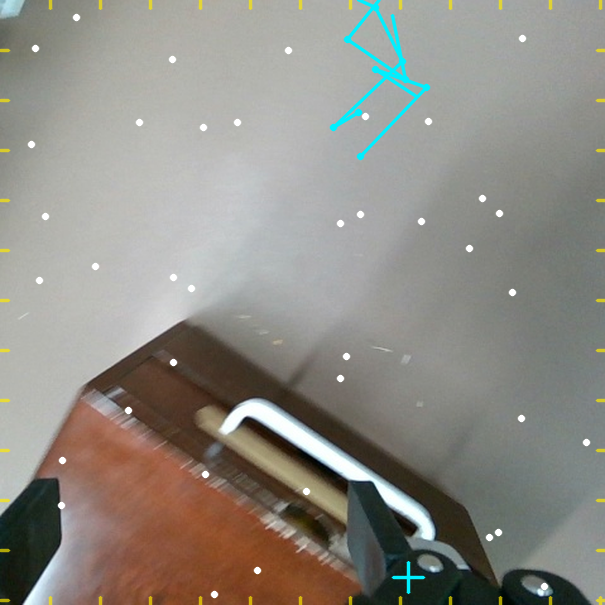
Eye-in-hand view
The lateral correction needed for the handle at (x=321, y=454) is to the right.
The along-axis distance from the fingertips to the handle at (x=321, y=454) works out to 17.1 centimetres.
